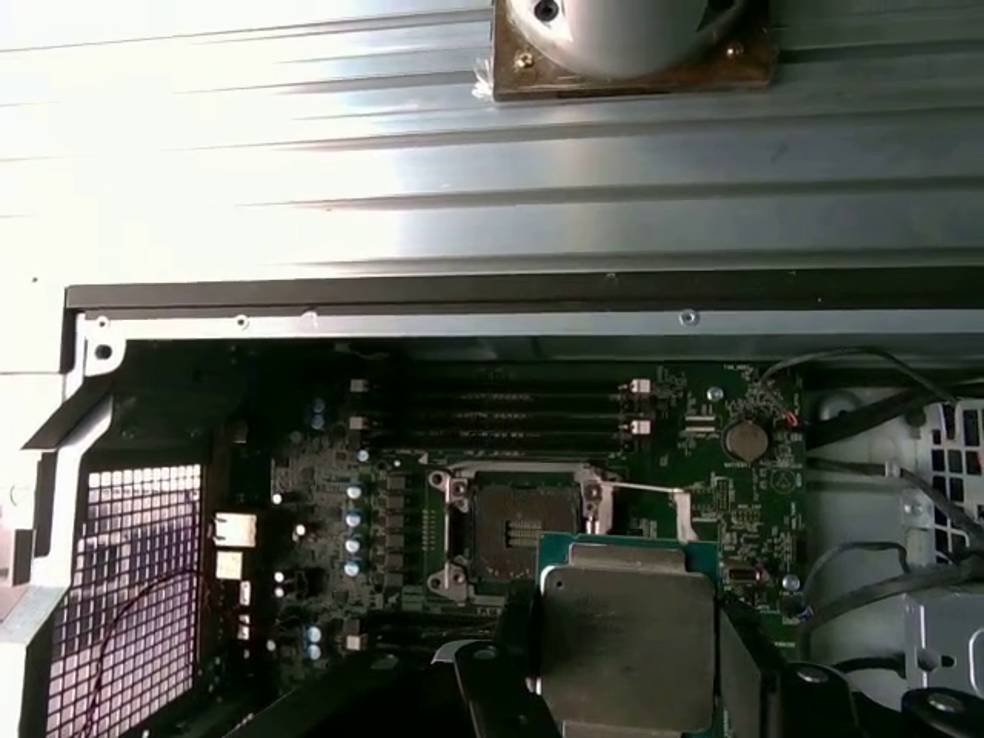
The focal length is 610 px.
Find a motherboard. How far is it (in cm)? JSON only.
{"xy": [422, 475], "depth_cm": 33.2}
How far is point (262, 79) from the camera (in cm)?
38.6
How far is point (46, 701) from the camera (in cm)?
20.8
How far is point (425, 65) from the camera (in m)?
0.370
